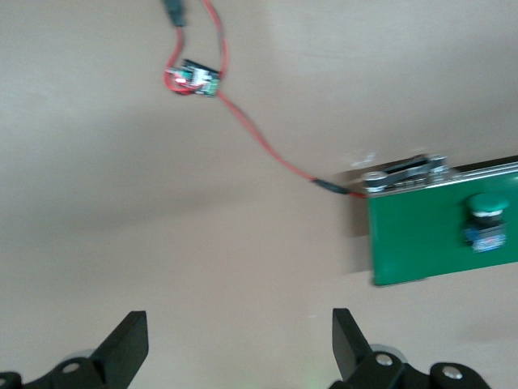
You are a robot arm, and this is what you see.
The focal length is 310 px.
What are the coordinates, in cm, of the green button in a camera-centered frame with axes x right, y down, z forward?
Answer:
30.6, 0.6, 42.6
